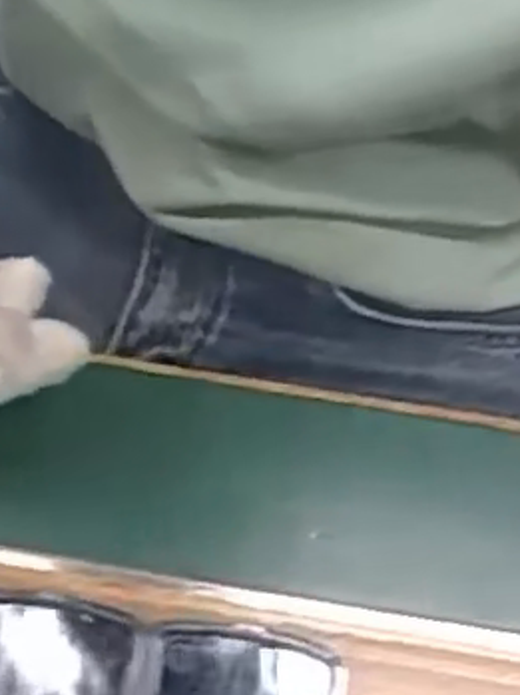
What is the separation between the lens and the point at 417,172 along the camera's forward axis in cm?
40.7

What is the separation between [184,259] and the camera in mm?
476

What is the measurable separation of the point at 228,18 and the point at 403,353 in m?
0.185

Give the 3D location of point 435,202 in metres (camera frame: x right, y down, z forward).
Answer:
(0.064, -0.053, 0.416)

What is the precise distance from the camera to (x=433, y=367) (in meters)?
0.479

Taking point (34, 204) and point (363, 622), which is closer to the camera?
point (363, 622)

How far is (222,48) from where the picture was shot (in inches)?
13.78

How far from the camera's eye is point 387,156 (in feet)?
1.324

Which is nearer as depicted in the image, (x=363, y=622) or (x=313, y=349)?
(x=363, y=622)

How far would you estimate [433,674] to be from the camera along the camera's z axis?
254 millimetres

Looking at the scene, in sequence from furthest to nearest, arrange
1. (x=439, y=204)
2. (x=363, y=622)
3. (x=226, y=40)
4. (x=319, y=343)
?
(x=319, y=343)
(x=439, y=204)
(x=226, y=40)
(x=363, y=622)

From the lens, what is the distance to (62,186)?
49.1cm

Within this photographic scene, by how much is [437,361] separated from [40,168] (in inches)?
7.43

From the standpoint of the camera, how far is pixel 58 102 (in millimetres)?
462

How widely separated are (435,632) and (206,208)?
219 mm

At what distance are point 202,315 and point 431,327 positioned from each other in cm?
9.8

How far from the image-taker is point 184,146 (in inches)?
16.55

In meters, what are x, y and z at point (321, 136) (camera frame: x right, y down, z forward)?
(0.021, -0.070, 0.380)

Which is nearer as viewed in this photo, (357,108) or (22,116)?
(357,108)

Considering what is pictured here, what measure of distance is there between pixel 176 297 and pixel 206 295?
0.014m

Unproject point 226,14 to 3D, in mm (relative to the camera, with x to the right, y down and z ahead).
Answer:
(-10, -96, 333)

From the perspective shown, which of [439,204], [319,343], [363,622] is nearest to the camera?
[363,622]

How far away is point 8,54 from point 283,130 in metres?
0.158
